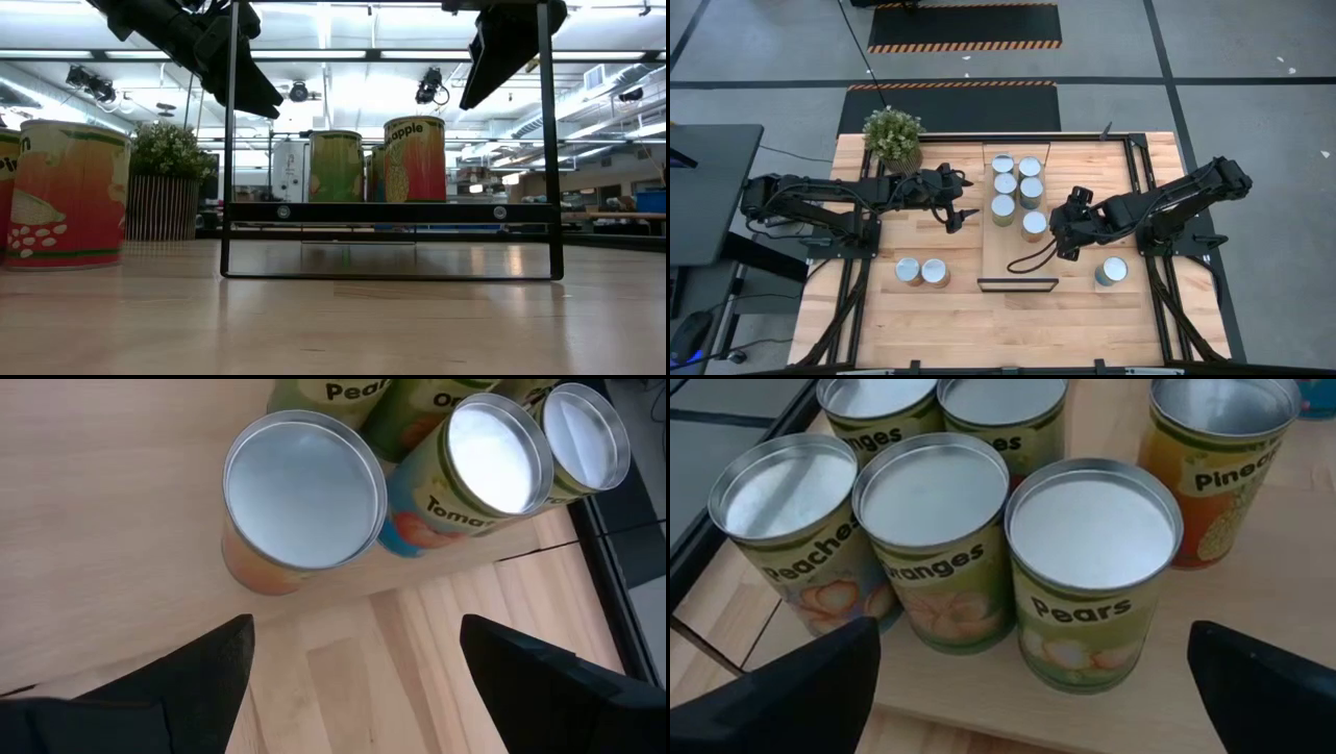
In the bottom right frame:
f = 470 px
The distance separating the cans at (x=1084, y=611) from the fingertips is 7.0 cm.
